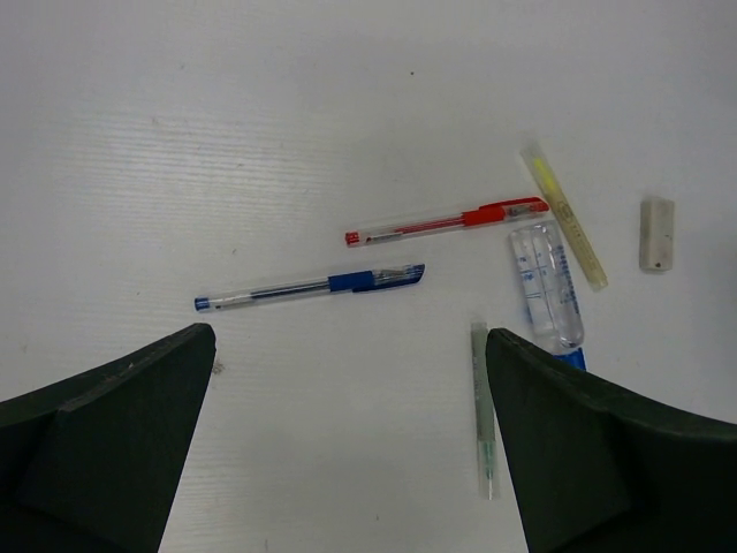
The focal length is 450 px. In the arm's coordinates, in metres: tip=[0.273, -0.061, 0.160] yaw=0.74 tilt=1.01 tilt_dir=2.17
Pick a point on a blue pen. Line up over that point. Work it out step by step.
Blue pen: at (364, 281)
Spot straight below the gripper: (306, 333)
Error right in the image ≈ 0.036 m
Error up in the image ≈ 0.033 m
Image right, in the arm's axes = (cos(yaw), sin(yaw)) = (cos(0.74), sin(0.74)) = (0.738, 0.674)
Image up, in the arm's axes = (-sin(yaw), cos(yaw)) = (-0.674, 0.738)
Move = error right · image right + error up · image up = 0.036 · (0.738, 0.674) + 0.033 · (-0.674, 0.738) = (0.004, 0.049) m
New position = tip + move = (0.273, -0.061) + (0.004, 0.049) = (0.277, -0.012) m
Distance to move = √(0.004² + 0.049²) = 0.049 m
Lined up to begin with (within 0.02 m)? 0.049 ≥ 0.02, so no
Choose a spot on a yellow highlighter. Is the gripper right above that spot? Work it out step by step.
Yellow highlighter: at (536, 161)
Spot straight below the gripper: (306, 333)
Error right in the image ≈ 0.165 m
Error up in the image ≈ 0.126 m
Image right, in the arm's axes = (cos(yaw), sin(yaw)) = (cos(0.74), sin(0.74)) = (0.738, 0.674)
Image up, in the arm's axes = (-sin(yaw), cos(yaw)) = (-0.674, 0.738)
Move = error right · image right + error up · image up = 0.165 · (0.738, 0.674) + 0.126 · (-0.674, 0.738) = (0.037, 0.204) m
New position = tip + move = (0.273, -0.061) + (0.037, 0.204) = (0.310, 0.143) m
Distance to move = √(0.037² + 0.204²) = 0.207 m
Lined up (within 0.02 m)? 0.207 ≥ 0.02, so no
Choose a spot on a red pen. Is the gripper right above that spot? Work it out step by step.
Red pen: at (500, 212)
Spot straight below the gripper: (306, 333)
Error right in the image ≈ 0.133 m
Error up in the image ≈ 0.085 m
Image right, in the arm's axes = (cos(yaw), sin(yaw)) = (cos(0.74), sin(0.74)) = (0.738, 0.674)
Image up, in the arm's axes = (-sin(yaw), cos(yaw)) = (-0.674, 0.738)
Move = error right · image right + error up · image up = 0.133 · (0.738, 0.674) + 0.085 · (-0.674, 0.738) = (0.041, 0.152) m
New position = tip + move = (0.273, -0.061) + (0.041, 0.152) = (0.314, 0.091) m
Distance to move = √(0.041² + 0.152²) = 0.157 m
Lined up (within 0.02 m)? 0.157 ≥ 0.02, so no
